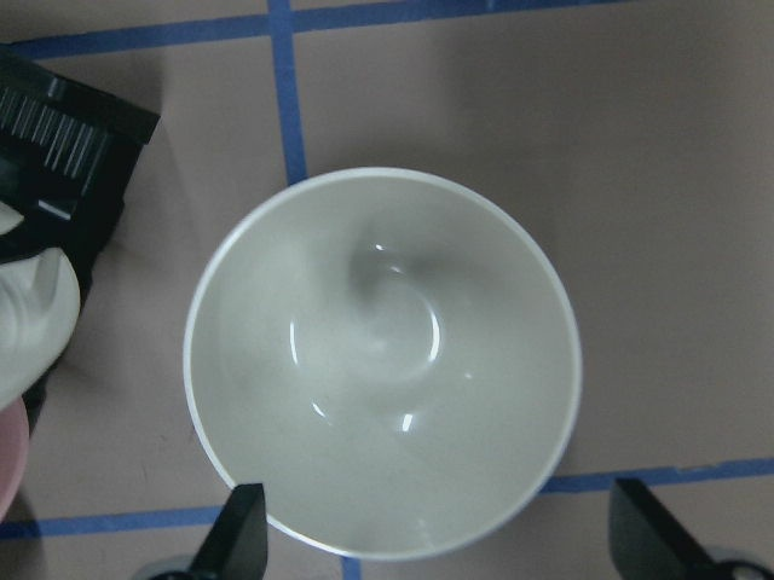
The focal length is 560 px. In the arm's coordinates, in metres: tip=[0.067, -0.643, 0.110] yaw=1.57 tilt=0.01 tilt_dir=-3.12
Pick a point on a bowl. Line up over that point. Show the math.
Bowl: pixel (382, 344)
Spot straight below the gripper: (417, 382)
Error right in the image ≈ -0.016 m
Error up in the image ≈ 0.020 m
Image right, in the arm's axes = (cos(yaw), sin(yaw)) = (cos(1.57), sin(1.57)) = (0.001, 1.000)
Image up, in the arm's axes = (-sin(yaw), cos(yaw)) = (-1.000, 0.001)
Move = error right × image right + error up × image up = -0.016 × (0.001, 1.000) + 0.020 × (-1.000, 0.001) = (-0.020, -0.016) m
New position = tip + move = (0.067, -0.643) + (-0.020, -0.016) = (0.047, -0.659) m
Distance to move = √((-0.020)² + (-0.016)²) = 0.026 m
Lined up already (within 0.02 m)? 0.026 ≥ 0.02, so no
